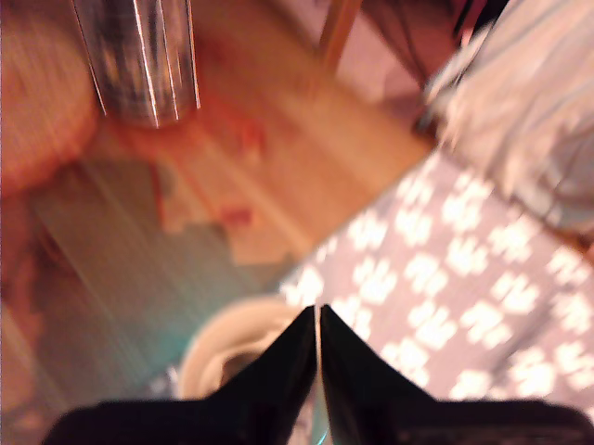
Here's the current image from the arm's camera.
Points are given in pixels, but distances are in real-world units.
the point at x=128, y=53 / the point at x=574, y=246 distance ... 50.2 cm
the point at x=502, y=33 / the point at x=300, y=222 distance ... 32.7 cm
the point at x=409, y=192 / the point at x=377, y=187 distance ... 2.9 cm
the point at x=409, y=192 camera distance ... 37.0 cm
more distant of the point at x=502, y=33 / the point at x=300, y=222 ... the point at x=502, y=33
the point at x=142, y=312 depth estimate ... 28.5 cm
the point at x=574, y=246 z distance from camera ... 48.4 cm
